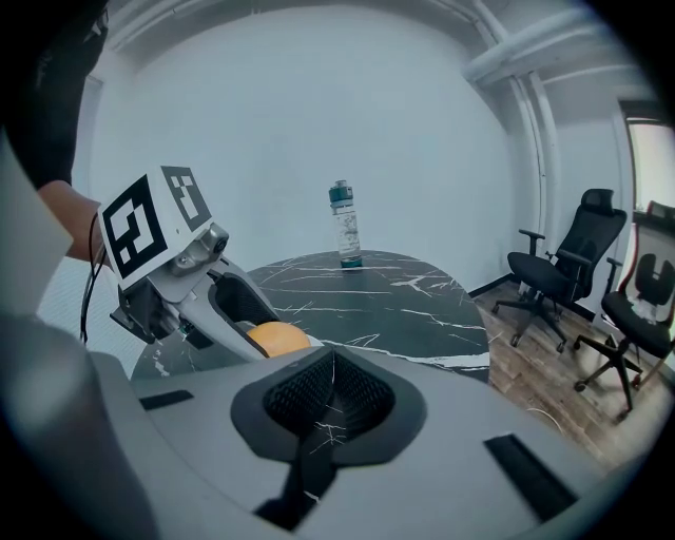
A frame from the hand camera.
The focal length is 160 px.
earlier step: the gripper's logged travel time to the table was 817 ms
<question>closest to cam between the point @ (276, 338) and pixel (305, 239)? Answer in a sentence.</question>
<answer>Looking at the point @ (276, 338) and pixel (305, 239), what sits nearer the lens is the point @ (276, 338).</answer>
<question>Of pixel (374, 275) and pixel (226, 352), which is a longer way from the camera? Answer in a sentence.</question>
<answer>Measured from the camera, the farther of pixel (374, 275) and pixel (226, 352) is pixel (374, 275).</answer>
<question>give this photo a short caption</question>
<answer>two grippers at a dark marbled table</answer>
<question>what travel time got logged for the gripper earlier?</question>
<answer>817 ms</answer>
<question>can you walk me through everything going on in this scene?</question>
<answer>a grey gripper is in the foreground, with another gripper carrying black and white square markers to the left, near a round orange object. behind them is a dark table with white marble-like veins and a clear bottle with teal ends standing on it. there are black office chairs on a wood-look floor to the right, white walls around, and part of a person's arm at the left.</answer>
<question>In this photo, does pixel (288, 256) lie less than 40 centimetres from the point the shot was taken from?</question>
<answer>No.</answer>
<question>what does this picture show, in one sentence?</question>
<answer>it's a fisheye view from a gripper over a dark marbled table, with a second marker-covered gripper, an orange round object, a bottle and some office chairs in view.</answer>
